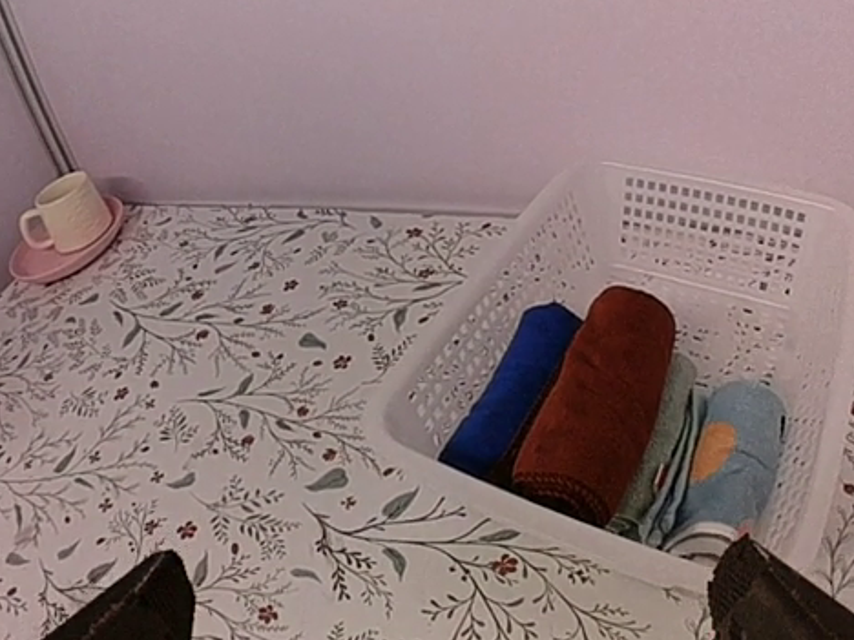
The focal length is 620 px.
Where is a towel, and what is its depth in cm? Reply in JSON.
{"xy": [581, 453], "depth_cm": 31.8}
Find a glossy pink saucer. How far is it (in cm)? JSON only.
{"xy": [42, 267], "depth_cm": 77.6}
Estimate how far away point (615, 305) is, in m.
0.387
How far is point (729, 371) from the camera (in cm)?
45.6
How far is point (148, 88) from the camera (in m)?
0.758
